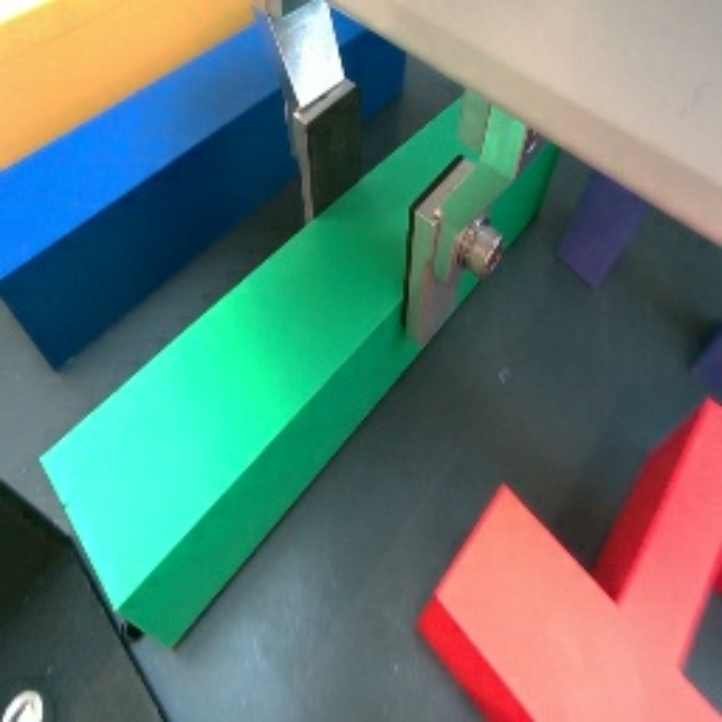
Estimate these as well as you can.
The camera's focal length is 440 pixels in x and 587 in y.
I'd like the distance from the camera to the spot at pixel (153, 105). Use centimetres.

16.9 centimetres

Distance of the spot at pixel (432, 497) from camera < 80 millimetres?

no

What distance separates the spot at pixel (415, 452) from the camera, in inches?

6.0 inches

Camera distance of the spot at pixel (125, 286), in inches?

6.5 inches

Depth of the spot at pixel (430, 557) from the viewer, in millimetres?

137 millimetres

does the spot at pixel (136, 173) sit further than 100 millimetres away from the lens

yes

